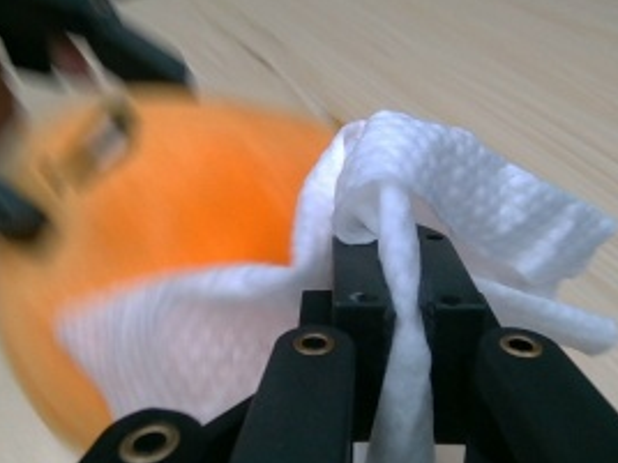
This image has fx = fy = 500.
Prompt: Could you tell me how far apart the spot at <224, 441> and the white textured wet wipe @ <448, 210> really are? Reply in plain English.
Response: Best guess: 70 mm.

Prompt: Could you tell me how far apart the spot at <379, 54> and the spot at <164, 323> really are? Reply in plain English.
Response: Best guess: 312 mm.

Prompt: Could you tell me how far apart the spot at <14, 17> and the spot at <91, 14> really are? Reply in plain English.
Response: Best guess: 29 mm.

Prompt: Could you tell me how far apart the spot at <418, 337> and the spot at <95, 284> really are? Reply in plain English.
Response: Best guess: 86 mm.

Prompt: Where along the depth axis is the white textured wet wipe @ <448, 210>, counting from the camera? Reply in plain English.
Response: Looks like 110 mm.

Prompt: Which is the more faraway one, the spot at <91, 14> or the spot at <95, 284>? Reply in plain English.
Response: The spot at <91, 14> is further.

